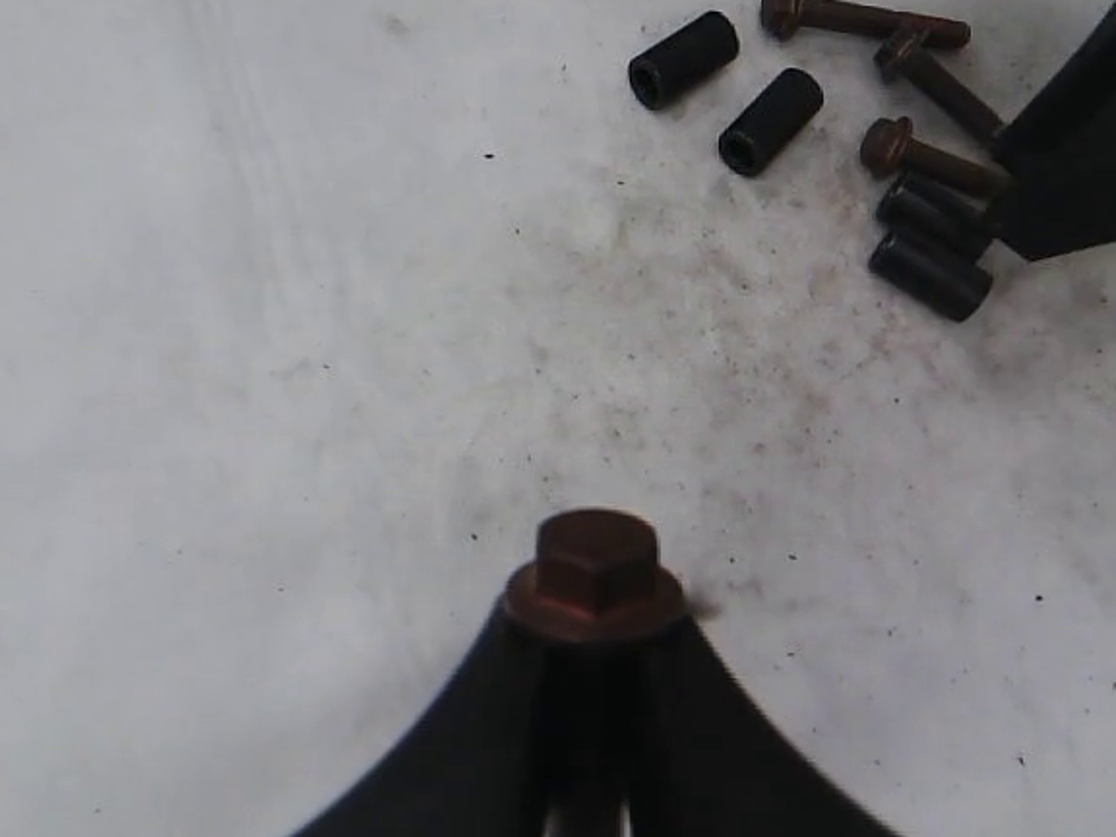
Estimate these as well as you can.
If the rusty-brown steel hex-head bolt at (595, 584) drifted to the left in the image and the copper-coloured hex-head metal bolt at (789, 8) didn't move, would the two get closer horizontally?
no

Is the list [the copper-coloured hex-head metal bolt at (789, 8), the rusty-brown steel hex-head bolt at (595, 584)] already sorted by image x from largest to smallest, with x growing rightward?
yes

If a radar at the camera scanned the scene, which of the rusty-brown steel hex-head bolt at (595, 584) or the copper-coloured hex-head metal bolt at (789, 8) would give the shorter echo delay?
the rusty-brown steel hex-head bolt

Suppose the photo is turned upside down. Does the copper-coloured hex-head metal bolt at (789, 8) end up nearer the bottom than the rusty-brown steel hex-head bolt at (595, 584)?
yes

